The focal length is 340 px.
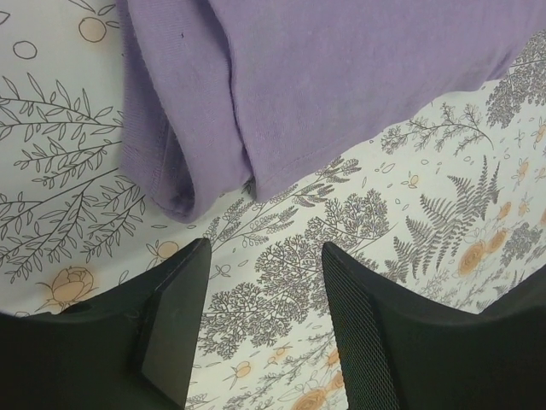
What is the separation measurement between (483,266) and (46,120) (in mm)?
408

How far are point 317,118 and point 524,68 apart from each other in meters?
0.201

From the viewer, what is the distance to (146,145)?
13.9cm

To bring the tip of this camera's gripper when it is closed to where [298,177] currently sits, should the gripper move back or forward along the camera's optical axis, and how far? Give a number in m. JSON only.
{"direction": "forward", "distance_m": 0.028}

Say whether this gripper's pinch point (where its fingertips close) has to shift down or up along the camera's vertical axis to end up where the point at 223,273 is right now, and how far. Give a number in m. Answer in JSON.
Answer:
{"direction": "down", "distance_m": 0.019}

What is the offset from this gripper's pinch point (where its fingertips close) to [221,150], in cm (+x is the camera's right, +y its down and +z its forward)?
(-1.7, -4.2, -0.9)

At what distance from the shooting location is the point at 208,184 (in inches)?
5.64

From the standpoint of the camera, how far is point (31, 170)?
124mm

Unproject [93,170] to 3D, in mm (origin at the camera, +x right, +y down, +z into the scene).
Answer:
(-70, -15, 135)

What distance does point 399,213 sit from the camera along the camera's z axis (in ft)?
0.808

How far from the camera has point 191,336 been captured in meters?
0.118

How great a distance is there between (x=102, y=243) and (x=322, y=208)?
123mm

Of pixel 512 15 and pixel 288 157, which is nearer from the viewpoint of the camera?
pixel 288 157

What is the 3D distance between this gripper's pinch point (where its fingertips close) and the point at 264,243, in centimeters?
4.5

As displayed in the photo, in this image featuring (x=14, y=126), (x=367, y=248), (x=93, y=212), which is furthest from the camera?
(x=367, y=248)

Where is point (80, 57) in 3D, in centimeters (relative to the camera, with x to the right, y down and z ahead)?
(-6.6, -5.3, 11.7)

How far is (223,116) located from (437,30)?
11.9 cm

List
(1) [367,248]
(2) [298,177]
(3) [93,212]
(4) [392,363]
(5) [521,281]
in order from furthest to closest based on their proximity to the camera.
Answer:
1. (5) [521,281]
2. (1) [367,248]
3. (2) [298,177]
4. (3) [93,212]
5. (4) [392,363]

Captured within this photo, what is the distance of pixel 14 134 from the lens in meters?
0.117

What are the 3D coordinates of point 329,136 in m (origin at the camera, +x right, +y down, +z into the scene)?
(0.032, -0.036, 0.166)

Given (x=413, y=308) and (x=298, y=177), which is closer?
(x=413, y=308)

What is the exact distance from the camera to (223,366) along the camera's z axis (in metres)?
0.222

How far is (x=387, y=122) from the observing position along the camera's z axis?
18.9 cm

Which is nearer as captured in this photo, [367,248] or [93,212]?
[93,212]

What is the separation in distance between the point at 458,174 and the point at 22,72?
0.279 meters

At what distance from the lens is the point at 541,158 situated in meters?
0.321

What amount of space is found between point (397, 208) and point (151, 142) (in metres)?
0.179
